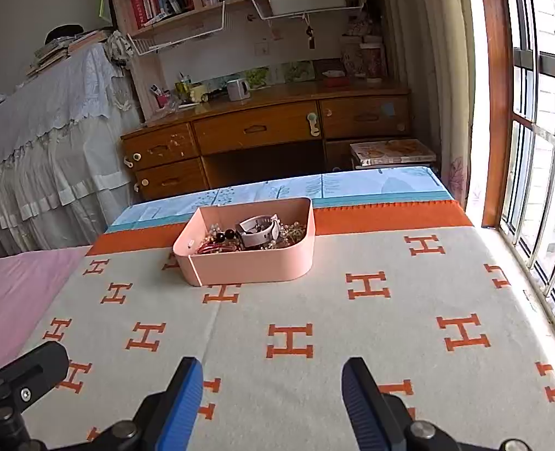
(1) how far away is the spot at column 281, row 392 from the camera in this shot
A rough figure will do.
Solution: roughly 27cm
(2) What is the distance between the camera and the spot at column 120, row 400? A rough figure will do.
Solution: roughly 28cm
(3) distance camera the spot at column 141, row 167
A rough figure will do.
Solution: roughly 139cm
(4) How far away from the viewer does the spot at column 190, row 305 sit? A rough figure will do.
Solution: roughly 39cm
